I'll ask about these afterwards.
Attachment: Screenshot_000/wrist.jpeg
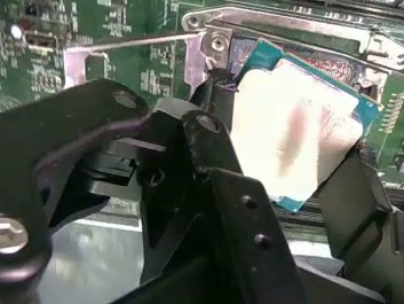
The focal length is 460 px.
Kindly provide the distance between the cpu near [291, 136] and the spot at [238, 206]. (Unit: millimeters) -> 60
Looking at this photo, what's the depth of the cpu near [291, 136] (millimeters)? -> 137
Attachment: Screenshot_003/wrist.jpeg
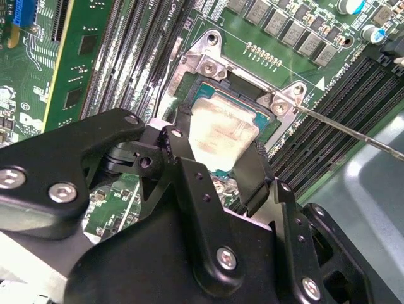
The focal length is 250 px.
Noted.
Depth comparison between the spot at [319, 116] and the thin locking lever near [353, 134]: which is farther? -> spot at [319, 116]
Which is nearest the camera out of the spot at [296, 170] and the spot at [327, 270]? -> spot at [327, 270]
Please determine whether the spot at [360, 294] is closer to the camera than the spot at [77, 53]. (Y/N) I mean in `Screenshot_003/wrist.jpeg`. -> Y
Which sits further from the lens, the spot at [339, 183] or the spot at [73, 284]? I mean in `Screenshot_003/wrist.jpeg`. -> spot at [339, 183]
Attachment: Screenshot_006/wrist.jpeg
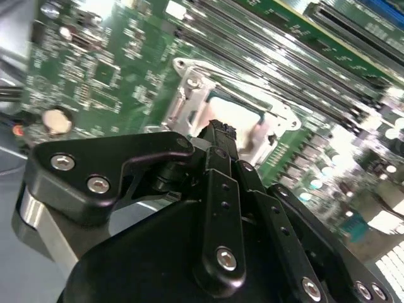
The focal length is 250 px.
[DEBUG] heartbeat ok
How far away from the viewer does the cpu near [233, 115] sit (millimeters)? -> 179
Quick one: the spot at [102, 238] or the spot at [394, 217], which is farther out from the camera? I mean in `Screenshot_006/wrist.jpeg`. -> spot at [394, 217]
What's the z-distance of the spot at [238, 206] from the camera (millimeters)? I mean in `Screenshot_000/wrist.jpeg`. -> 83
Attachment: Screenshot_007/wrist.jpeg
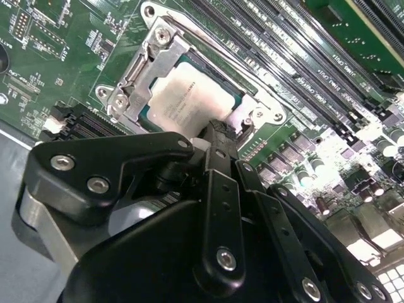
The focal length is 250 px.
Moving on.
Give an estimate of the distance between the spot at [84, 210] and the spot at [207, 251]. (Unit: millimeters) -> 34
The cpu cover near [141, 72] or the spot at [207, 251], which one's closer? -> spot at [207, 251]
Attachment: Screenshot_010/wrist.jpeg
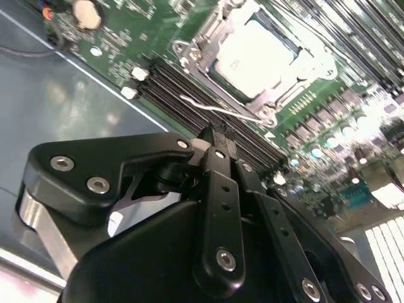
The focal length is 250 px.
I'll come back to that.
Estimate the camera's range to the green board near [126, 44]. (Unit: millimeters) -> 192
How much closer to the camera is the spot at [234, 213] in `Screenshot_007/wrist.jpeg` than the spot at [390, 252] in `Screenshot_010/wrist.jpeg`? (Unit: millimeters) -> 104
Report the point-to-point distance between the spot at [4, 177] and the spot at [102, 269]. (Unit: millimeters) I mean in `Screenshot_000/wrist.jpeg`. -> 178
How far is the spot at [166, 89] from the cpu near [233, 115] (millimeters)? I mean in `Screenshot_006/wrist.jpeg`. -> 51
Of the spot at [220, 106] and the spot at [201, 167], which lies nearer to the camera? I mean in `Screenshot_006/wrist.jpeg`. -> spot at [201, 167]
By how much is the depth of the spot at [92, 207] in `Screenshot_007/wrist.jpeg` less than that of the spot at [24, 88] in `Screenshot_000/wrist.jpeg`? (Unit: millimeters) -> 163
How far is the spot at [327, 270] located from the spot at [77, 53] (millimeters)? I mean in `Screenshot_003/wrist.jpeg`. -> 138
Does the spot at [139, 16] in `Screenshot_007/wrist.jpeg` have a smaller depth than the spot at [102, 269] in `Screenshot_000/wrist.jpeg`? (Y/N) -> Y
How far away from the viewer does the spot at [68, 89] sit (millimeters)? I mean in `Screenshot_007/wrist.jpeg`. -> 156
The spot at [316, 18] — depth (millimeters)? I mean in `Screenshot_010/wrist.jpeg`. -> 156
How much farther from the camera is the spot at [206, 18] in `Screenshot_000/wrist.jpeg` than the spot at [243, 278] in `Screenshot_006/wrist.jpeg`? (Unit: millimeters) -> 134
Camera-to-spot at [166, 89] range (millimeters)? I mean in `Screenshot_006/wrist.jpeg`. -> 179
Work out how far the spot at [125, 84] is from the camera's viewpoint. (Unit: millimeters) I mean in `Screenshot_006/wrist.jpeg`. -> 178
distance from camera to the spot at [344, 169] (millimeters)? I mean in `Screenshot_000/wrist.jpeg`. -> 139
